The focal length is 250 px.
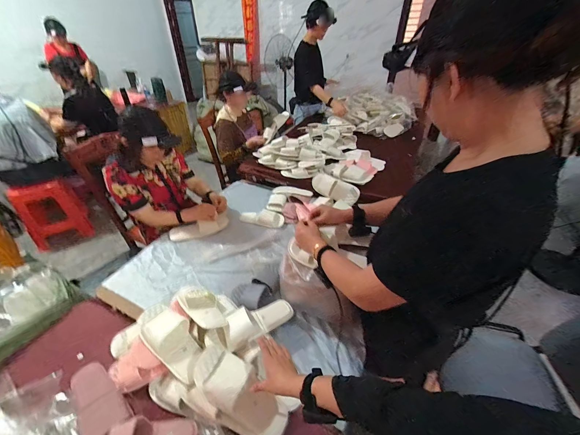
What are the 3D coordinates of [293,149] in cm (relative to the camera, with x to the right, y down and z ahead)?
(1.9, -35.7, 132.5)

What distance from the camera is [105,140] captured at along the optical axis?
1.335 meters

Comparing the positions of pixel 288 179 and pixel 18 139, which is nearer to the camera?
pixel 288 179

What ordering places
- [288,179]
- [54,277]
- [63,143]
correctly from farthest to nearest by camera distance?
1. [63,143]
2. [288,179]
3. [54,277]

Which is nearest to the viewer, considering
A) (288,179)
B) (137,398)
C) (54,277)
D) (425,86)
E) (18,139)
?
(425,86)

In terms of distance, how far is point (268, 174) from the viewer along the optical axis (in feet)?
4.645

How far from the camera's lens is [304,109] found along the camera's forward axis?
191.9cm

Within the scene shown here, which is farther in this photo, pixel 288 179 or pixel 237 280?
pixel 288 179

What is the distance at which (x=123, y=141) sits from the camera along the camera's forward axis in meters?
1.015

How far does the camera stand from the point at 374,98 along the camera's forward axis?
185.4 cm

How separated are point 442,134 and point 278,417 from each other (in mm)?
744

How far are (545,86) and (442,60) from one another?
0.147 metres

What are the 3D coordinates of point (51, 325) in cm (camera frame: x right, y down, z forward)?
(-79.1, 35.9, 83.5)

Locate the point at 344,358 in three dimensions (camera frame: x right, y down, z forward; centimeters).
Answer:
(16.1, 41.6, 74.4)

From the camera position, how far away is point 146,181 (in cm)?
114.3

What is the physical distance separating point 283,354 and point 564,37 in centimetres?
68.9

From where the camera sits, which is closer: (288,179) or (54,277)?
(54,277)

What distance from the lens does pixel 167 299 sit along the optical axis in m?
0.895

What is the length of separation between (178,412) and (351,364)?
0.473m

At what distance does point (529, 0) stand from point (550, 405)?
1.089m

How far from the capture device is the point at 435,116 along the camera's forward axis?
0.475m

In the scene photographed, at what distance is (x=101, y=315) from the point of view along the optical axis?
0.849m

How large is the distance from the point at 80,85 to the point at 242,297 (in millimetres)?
2148
